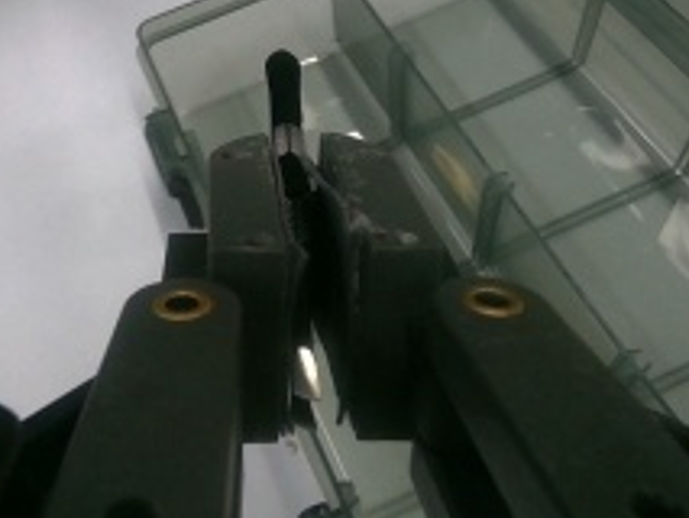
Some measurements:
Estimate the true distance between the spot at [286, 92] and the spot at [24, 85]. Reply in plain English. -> Estimated: 17.1 centimeters.
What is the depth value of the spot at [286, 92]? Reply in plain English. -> Maybe 12.7 centimeters.
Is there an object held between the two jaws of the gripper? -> Yes, there is.
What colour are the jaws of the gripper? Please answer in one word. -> Black
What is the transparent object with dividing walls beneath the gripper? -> It is a clear plastic box divided into compartments.
